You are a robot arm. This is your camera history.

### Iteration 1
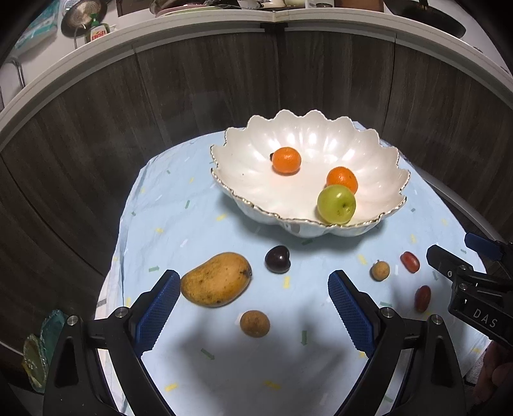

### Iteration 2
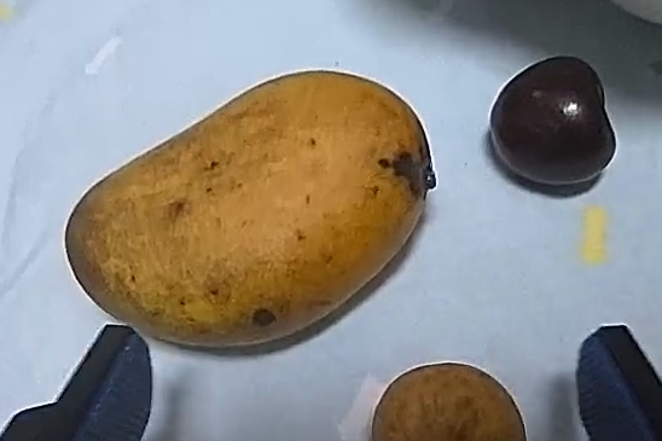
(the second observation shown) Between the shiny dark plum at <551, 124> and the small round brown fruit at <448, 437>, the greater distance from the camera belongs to the shiny dark plum.
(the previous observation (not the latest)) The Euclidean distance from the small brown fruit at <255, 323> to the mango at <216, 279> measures 5.4 centimeters.
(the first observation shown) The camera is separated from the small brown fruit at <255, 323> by 15.5 centimeters.
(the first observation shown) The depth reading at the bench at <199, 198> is 29.3 centimeters.
